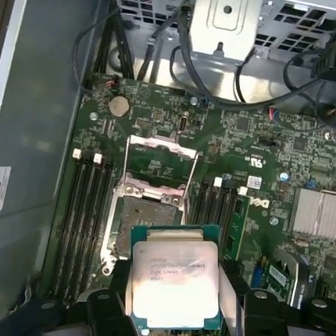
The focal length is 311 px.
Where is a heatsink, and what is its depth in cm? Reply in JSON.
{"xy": [319, 215], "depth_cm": 29.0}
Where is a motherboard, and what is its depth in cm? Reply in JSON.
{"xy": [261, 141], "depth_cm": 30.3}
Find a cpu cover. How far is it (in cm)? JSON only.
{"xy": [159, 142], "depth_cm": 30.7}
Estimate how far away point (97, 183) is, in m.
0.31
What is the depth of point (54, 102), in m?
0.26
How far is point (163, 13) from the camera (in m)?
0.29
